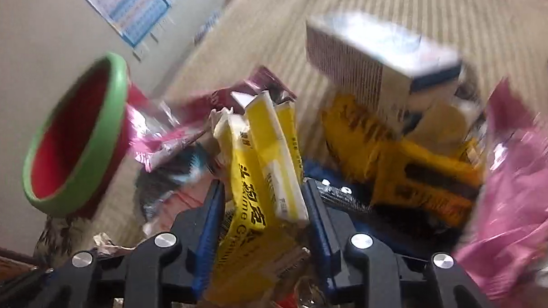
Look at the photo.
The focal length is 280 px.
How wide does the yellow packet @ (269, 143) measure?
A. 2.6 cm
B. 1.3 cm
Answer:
B
